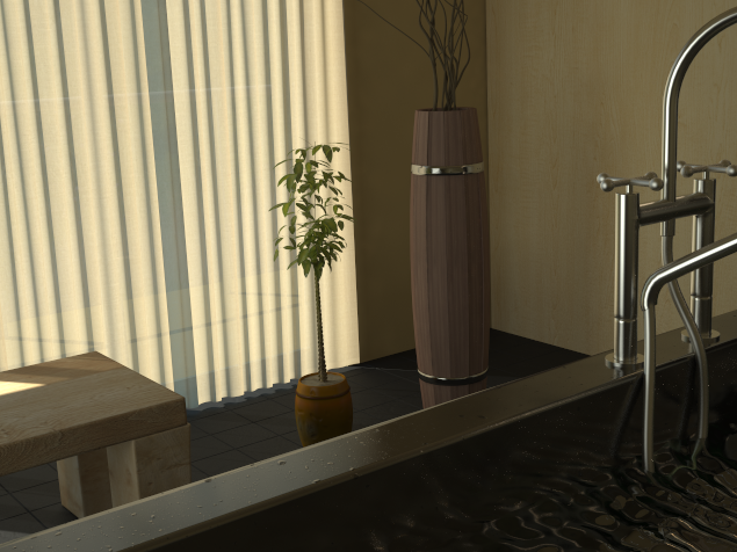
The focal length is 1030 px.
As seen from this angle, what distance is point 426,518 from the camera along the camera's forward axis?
111 centimetres

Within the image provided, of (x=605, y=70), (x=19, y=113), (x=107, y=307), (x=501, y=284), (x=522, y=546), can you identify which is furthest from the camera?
(x=501, y=284)

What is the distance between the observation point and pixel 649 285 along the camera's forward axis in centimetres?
129

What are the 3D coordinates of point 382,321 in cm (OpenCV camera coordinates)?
(5, 17, 391)

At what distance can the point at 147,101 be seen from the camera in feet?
10.4

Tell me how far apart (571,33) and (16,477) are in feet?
7.71

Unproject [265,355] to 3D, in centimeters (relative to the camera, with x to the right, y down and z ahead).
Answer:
(-35, 27, 355)

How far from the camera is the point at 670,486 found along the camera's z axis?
1235 millimetres

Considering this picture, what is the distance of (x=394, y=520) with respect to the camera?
3.55ft

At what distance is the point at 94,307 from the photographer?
315cm

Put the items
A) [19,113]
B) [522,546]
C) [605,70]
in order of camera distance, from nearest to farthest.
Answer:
1. [522,546]
2. [19,113]
3. [605,70]

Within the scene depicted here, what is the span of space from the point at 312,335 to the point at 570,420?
8.16 feet

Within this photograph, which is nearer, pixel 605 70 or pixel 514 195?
pixel 605 70

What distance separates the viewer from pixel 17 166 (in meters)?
2.97

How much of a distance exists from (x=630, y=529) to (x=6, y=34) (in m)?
2.38

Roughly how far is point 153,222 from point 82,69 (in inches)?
19.9

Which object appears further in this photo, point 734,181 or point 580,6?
point 580,6

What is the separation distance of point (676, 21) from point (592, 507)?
8.12ft

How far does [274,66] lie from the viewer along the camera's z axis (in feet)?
11.2

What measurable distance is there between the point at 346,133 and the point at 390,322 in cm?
76

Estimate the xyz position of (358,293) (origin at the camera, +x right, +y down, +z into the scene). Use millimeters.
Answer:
(-38, 67, 3817)

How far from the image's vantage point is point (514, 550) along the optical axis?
1.10 meters
